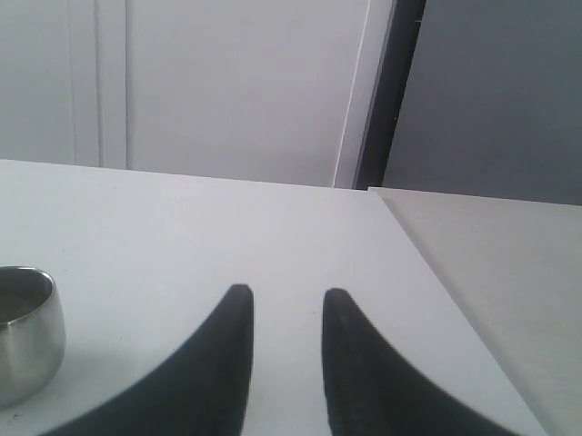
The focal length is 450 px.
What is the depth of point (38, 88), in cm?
86.6
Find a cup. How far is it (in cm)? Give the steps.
Pixel: (27, 338)
Edges: (33, 268), (33, 393)
Size in the image = 393 - 268 = 125 px
True size ~ 9.1 cm
Distance from the camera = focal length * true size / size in the image = 450 * 9.1 / 125 = 32.8 cm
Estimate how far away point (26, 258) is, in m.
0.494
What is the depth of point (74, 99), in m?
0.876
